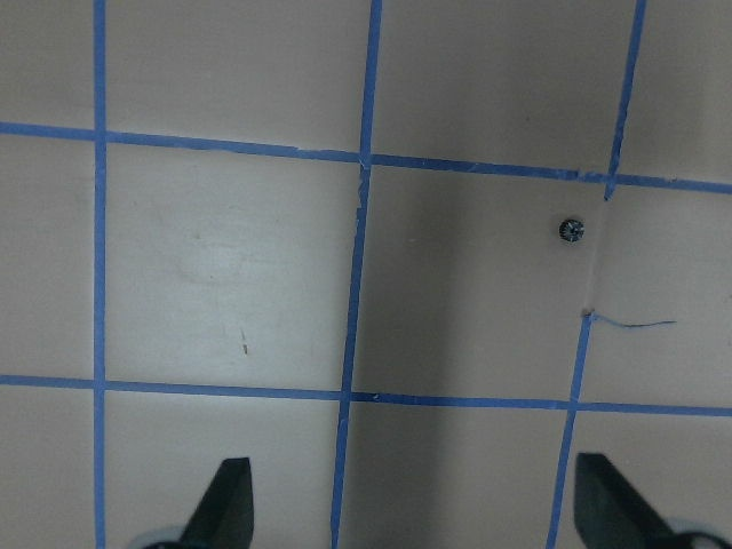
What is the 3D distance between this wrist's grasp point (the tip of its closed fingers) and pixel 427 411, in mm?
397

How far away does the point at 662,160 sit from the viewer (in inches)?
20.24

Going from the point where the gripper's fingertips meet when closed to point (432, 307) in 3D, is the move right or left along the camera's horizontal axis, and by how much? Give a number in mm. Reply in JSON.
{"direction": "right", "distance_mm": 49}

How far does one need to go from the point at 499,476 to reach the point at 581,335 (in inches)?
6.89

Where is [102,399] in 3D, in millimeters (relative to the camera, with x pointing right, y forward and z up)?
(-261, 513, -123)

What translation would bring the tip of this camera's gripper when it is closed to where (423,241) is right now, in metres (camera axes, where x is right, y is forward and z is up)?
(0.039, 0.349, 0.089)

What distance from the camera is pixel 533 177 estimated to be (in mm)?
506

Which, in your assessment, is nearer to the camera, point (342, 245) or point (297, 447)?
point (342, 245)

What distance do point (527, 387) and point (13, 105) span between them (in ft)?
1.800

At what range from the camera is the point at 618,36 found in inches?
19.13

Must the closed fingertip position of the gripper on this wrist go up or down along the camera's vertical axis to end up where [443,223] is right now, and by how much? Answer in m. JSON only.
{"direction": "up", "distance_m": 0.107}

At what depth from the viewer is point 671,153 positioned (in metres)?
0.514

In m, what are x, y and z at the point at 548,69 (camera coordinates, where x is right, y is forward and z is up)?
(0.163, 0.487, 0.188)

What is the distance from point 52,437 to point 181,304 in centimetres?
18.7

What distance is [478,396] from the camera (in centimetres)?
54.8

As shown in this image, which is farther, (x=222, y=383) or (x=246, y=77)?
(x=222, y=383)

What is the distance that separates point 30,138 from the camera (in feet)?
1.509

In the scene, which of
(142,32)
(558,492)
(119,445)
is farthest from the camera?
(558,492)

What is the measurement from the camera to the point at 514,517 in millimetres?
581

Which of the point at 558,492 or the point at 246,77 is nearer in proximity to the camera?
the point at 246,77

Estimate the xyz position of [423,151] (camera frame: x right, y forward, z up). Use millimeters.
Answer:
(49, 492, 114)

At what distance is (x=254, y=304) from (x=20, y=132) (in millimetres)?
252

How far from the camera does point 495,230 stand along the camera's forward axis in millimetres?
513

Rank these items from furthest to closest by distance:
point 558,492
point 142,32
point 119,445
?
point 558,492, point 119,445, point 142,32

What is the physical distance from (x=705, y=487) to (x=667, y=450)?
0.073 m

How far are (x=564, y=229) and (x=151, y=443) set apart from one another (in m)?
0.459

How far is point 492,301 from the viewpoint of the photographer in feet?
1.732
